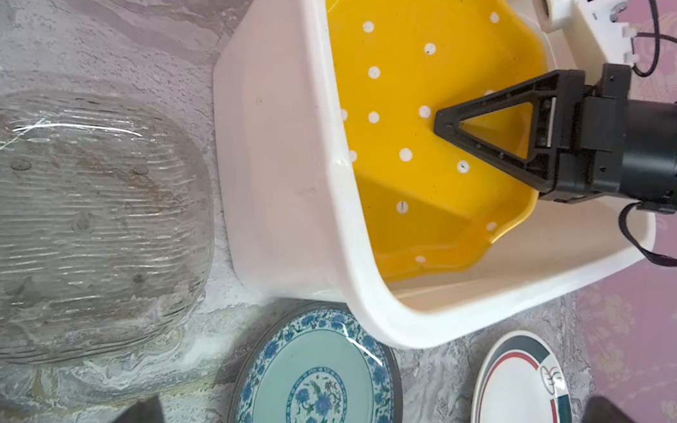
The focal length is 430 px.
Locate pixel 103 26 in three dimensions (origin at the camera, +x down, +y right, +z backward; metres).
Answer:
(-0.120, -0.160, -0.302)

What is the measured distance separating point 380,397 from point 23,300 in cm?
26.1

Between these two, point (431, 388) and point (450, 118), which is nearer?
point (450, 118)

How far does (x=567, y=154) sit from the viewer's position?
228 millimetres

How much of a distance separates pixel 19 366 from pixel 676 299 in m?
0.686

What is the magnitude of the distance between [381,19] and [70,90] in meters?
0.198

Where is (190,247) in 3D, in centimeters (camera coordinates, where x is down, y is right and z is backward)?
(2.2, -10.2, -31.3)

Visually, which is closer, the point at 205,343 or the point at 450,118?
the point at 450,118

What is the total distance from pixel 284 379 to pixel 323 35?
246mm

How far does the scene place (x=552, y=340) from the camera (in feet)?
1.795

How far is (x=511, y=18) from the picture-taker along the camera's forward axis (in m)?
0.264

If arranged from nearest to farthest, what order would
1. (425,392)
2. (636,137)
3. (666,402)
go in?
1. (636,137)
2. (425,392)
3. (666,402)

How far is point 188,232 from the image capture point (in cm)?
31.3

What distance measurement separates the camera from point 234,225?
30.5 centimetres

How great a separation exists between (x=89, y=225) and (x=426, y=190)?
0.211m

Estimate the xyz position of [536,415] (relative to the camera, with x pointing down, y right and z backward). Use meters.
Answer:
(0.218, 0.229, -0.498)

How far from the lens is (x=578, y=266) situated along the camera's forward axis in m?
0.279

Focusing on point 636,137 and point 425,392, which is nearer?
point 636,137

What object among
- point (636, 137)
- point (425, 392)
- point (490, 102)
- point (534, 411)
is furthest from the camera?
point (534, 411)

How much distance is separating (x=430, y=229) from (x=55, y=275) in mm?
225

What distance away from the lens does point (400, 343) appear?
0.588ft

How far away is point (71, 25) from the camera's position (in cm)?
29.1

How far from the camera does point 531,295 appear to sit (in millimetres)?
241
